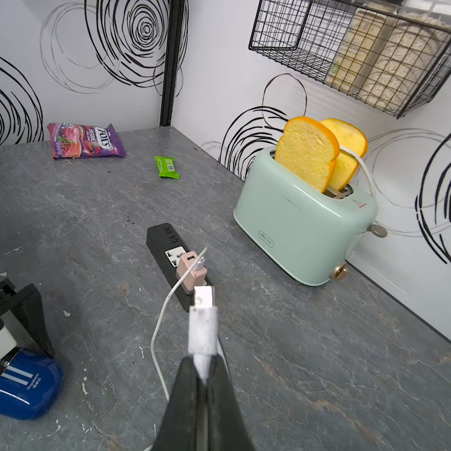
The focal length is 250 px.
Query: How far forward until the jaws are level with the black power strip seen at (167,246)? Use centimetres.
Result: 31.0 cm
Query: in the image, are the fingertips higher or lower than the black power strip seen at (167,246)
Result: lower
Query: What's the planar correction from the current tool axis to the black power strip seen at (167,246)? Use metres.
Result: left by 0.062 m; down by 0.138 m
